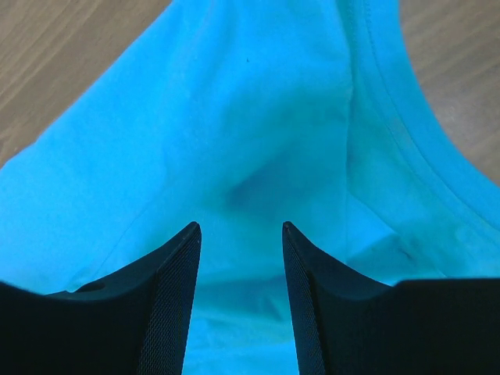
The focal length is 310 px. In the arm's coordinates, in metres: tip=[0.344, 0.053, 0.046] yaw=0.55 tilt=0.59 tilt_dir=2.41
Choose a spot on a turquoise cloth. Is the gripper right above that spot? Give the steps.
Turquoise cloth: pixel (248, 116)
Where the gripper would land: (249, 211)
Offset right in the image ≈ 0.001 m
Offset up in the image ≈ 0.052 m
Image right, in the arm's axes = (cos(yaw), sin(yaw)) = (cos(0.55), sin(0.55)) = (0.853, 0.523)
Image up, in the arm's axes = (-sin(yaw), cos(yaw)) = (-0.523, 0.853)
Move = offset right * image right + offset up * image up = 0.001 * (0.853, 0.523) + 0.052 * (-0.523, 0.853) = (-0.026, 0.045) m
Target = tip + move = (0.344, 0.053) + (-0.026, 0.045) = (0.318, 0.098) m
Length of the move = sqrt((-0.026)^2 + 0.045^2) = 0.052 m
Lined up (within 0.02 m)? 0.052 >= 0.02, so no
